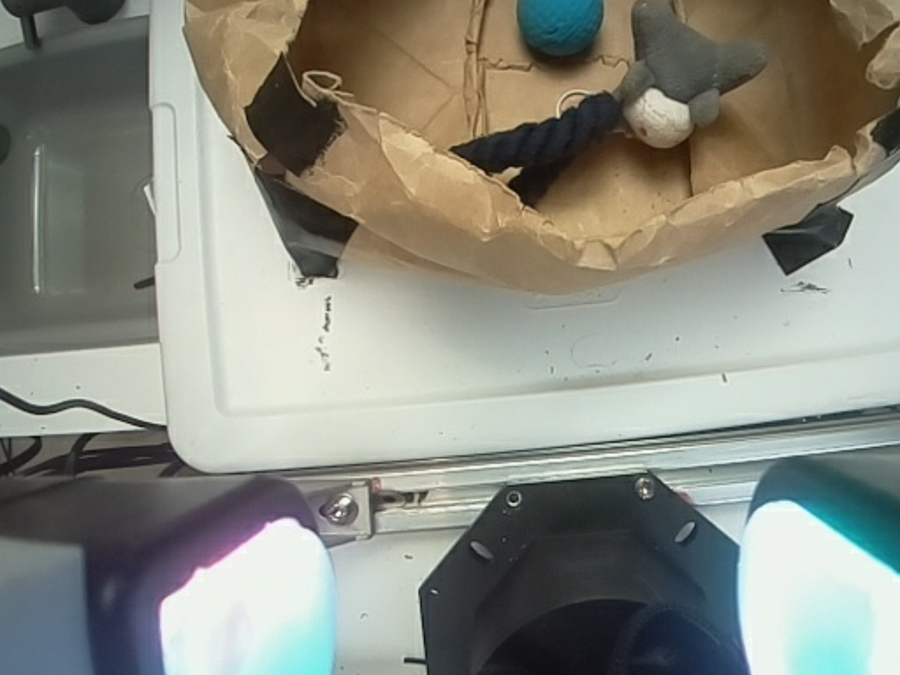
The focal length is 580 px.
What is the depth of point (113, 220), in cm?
34.4
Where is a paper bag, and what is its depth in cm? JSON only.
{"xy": [352, 32], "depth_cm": 28.7}
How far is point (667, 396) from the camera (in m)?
0.27
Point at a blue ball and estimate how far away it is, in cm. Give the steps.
Pixel: (559, 0)
Endpoints: (517, 10), (603, 10)
Size in the image = 603 − 517 = 86 px
True size ≈ 4.0 cm
Depth = focal length × true size / size in the image = 580 × 4.0 / 86 = 27.0 cm
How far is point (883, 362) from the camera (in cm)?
27.5
